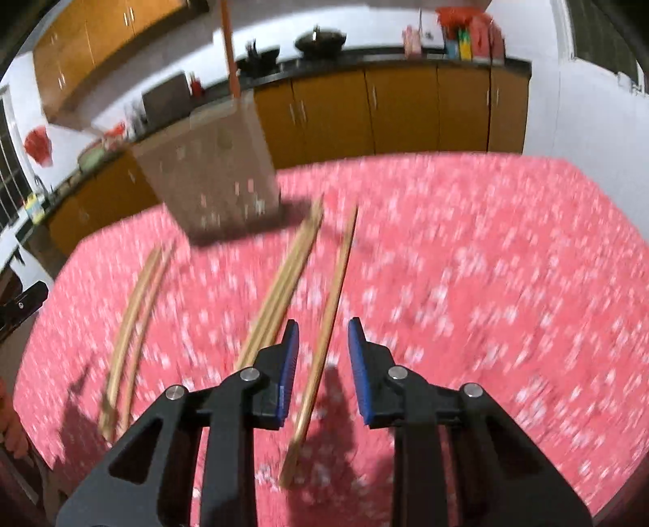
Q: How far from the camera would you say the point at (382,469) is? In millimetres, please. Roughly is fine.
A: 104
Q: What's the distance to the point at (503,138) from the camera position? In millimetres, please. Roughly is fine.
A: 1208
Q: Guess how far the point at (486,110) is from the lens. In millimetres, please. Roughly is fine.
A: 1083
